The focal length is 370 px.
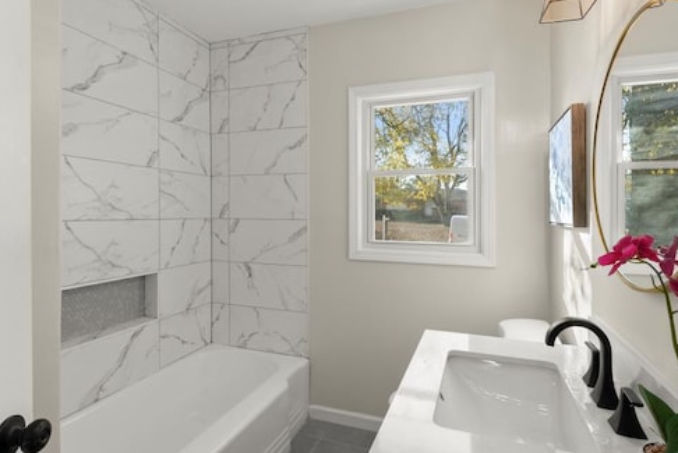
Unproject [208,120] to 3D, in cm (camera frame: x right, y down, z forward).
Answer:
(-96, -79, 276)

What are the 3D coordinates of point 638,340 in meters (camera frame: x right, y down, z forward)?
(0.82, 0.31, 1.01)

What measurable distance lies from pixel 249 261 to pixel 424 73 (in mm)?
1731

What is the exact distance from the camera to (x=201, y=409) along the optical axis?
2489 mm

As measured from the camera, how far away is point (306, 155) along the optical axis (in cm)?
251

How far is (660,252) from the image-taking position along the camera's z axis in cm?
65

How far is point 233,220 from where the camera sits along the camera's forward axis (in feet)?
9.01

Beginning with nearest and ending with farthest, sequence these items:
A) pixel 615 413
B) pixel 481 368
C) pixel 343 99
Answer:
pixel 615 413 → pixel 481 368 → pixel 343 99

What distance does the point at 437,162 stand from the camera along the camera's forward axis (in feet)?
7.73

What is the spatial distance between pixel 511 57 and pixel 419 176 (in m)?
0.86

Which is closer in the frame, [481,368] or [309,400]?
[481,368]

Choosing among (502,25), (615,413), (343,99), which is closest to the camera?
(615,413)

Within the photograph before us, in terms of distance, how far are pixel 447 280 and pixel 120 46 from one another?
2305mm

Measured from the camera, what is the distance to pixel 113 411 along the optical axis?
209 cm

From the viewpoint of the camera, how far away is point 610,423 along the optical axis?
890mm

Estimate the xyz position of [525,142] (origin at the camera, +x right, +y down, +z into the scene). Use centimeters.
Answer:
(105, -48, 204)

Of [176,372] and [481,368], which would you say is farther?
[176,372]

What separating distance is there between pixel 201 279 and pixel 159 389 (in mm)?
719

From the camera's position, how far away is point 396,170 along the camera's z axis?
243 centimetres

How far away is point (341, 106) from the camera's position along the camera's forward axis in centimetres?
242

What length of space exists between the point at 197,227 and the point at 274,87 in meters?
1.13

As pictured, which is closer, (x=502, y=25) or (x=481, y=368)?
(x=481, y=368)

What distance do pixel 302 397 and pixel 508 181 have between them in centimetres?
186
